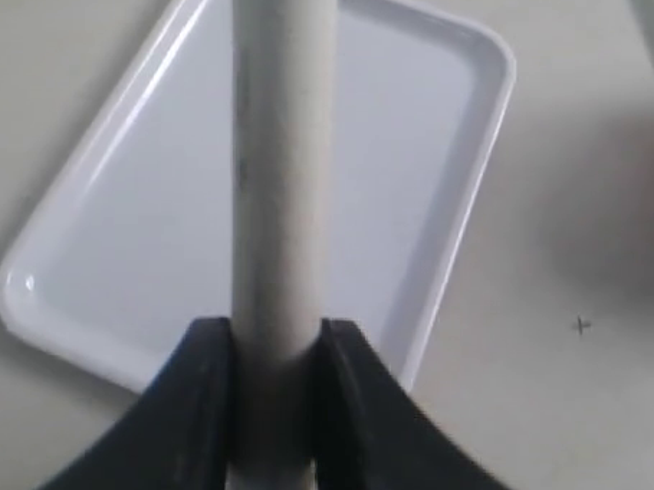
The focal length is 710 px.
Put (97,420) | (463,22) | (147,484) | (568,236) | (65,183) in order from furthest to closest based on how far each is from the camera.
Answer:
(463,22) → (568,236) → (65,183) → (97,420) → (147,484)

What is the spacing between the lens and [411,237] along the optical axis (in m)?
0.364

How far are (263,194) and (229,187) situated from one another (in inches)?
10.83

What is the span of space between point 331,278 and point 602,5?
246 mm

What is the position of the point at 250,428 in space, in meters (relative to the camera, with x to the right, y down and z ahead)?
(-0.011, 0.026, 0.104)

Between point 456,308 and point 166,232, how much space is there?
147 millimetres

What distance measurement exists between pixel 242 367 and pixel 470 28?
13.77 inches

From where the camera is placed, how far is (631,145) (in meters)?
0.400

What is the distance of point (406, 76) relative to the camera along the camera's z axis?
40.0cm

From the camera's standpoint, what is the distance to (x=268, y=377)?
10.1cm

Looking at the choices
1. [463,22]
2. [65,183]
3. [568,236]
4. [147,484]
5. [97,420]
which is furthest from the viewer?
[463,22]

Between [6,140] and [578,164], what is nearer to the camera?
[6,140]

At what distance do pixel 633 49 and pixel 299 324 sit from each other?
1.295 feet

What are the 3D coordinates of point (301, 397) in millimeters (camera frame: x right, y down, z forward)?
(-4, 22, 103)

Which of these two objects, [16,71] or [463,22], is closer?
[16,71]

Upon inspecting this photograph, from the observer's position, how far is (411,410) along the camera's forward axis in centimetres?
9.0

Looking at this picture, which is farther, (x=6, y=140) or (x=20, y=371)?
(x=6, y=140)

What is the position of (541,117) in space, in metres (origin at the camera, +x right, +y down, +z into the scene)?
(0.119, -0.072, 0.400)

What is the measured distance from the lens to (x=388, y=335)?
0.345 m

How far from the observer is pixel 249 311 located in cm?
9.8

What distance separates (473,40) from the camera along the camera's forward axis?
0.409 metres

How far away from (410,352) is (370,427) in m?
0.259

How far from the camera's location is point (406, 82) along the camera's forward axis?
398mm
